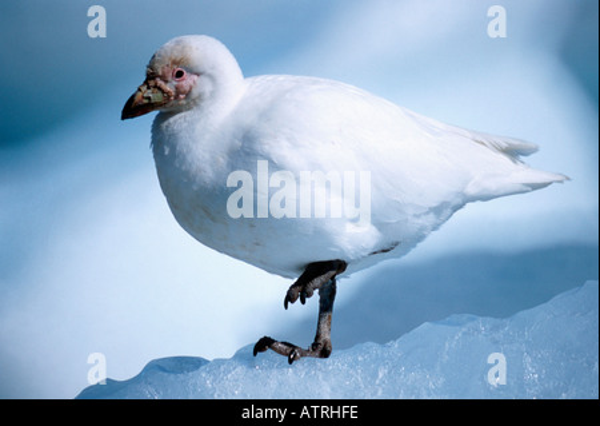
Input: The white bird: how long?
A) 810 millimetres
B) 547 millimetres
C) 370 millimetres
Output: C
